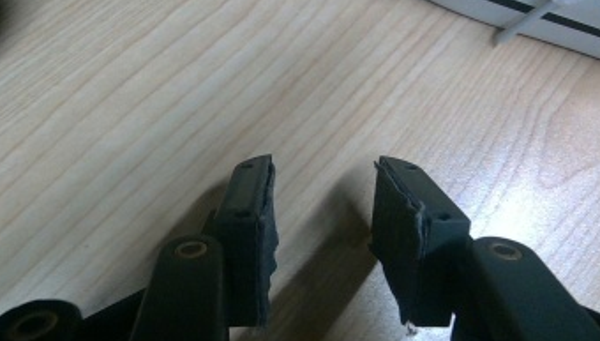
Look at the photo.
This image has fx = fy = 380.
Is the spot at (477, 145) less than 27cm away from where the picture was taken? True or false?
true
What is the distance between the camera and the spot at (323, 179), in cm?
around 11.5cm
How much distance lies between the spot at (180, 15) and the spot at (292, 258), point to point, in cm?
around 8.8cm
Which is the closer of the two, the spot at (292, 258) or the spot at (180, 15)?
the spot at (292, 258)
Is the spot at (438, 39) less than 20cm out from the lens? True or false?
true
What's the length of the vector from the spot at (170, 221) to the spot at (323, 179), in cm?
around 4.6cm
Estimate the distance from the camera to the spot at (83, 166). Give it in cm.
around 11.1cm
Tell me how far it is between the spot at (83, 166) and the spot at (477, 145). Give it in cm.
around 12.0cm
